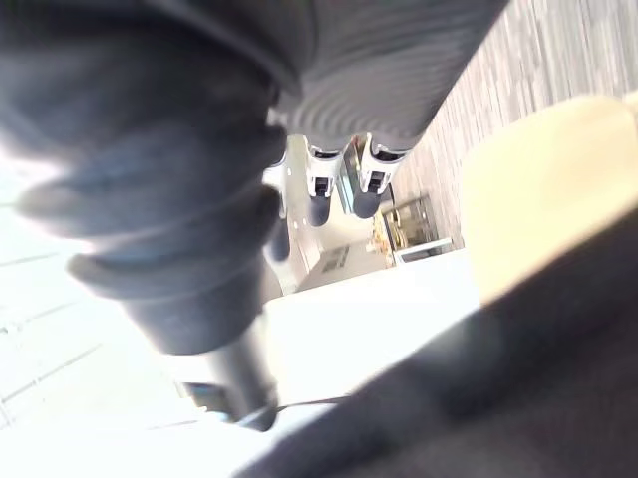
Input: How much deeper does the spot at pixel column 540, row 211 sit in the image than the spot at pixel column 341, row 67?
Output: The gap is 0.331 meters.
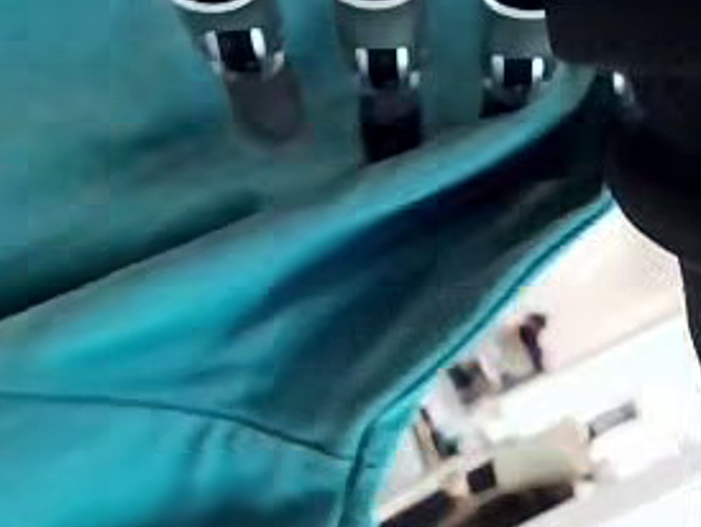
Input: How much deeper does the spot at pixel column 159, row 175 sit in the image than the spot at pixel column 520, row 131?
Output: The gap is 0.031 meters.
